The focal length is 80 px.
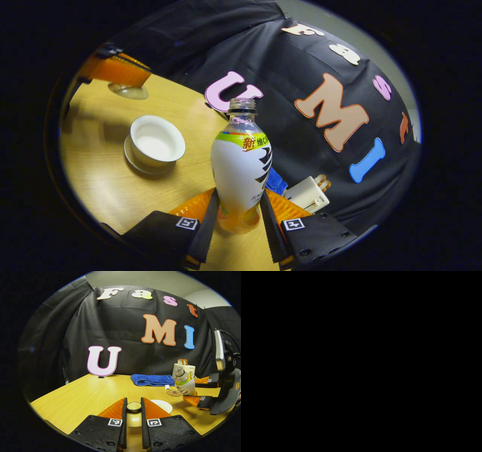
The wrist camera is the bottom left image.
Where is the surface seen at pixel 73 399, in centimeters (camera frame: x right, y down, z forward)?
(-19.6, 16.7, 25.0)

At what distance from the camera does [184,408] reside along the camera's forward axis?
0.17 meters

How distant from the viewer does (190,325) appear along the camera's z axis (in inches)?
22.21

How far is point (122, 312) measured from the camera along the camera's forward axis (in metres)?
0.63

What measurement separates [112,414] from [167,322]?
0.86 metres

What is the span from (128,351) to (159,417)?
631mm

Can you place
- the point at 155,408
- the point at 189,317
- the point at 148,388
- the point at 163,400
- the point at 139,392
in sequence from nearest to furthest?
the point at 155,408 → the point at 163,400 → the point at 139,392 → the point at 148,388 → the point at 189,317

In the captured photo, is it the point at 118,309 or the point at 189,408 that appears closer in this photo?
the point at 189,408

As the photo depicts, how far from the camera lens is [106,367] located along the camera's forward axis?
0.68 metres

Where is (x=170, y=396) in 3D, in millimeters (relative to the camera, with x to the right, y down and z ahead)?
(232, 191, 292)

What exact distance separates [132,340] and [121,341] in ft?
0.32

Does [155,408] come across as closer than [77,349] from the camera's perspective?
Yes

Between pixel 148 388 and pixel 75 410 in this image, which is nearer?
pixel 75 410

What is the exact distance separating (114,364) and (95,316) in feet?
1.82

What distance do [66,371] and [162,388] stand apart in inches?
32.14

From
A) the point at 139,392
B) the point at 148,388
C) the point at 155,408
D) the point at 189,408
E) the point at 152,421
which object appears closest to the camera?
the point at 152,421

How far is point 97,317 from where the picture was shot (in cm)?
64.3

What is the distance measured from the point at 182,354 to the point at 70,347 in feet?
3.55

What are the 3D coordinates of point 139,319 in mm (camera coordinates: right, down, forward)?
(161, -443, 629)

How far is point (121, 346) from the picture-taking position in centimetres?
67.3

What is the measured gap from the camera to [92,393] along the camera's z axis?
1.103 feet

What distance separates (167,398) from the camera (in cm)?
27.6

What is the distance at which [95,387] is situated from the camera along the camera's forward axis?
405 millimetres
